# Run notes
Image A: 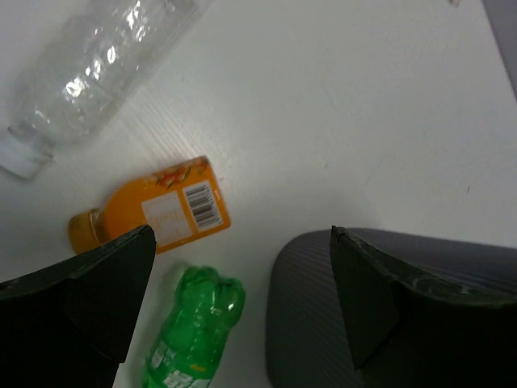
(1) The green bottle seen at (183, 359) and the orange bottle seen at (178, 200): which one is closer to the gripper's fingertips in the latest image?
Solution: orange bottle
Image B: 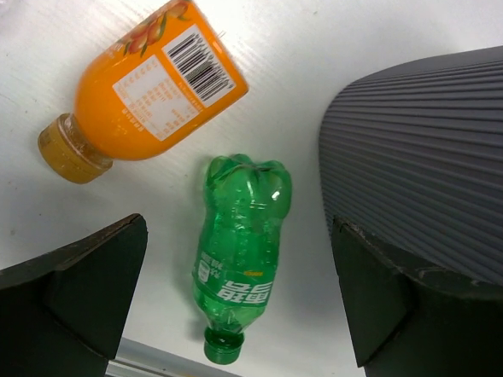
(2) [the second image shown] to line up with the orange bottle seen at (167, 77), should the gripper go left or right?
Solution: left
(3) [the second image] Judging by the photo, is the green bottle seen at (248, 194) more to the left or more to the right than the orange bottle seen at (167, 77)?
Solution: right
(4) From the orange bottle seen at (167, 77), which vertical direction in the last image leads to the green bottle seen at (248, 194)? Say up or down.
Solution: down
